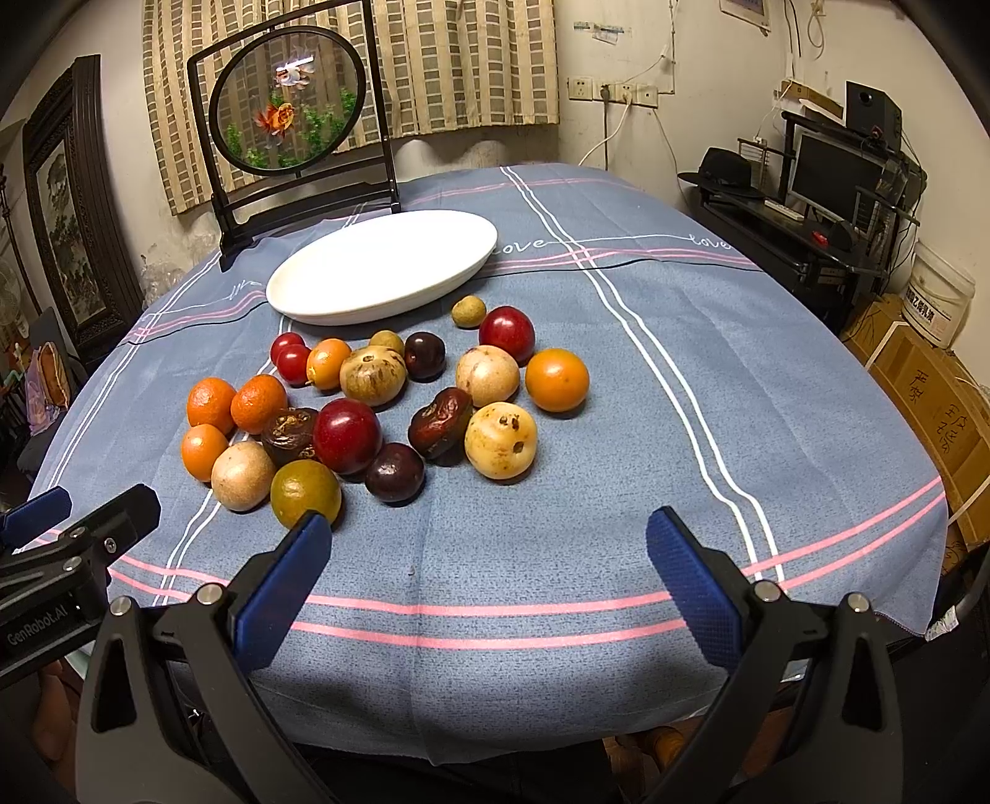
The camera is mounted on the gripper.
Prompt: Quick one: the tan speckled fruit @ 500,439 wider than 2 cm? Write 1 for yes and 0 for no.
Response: 1

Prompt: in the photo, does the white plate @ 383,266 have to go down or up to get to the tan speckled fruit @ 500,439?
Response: down

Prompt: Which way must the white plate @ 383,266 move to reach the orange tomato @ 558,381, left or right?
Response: right

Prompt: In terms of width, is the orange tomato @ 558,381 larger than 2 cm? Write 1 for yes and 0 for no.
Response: 1

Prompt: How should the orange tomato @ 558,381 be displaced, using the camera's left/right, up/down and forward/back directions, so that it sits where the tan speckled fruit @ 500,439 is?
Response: left 3.3 cm; down 2.9 cm; back 2.9 cm

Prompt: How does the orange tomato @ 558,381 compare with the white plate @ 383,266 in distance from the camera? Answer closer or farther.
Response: closer

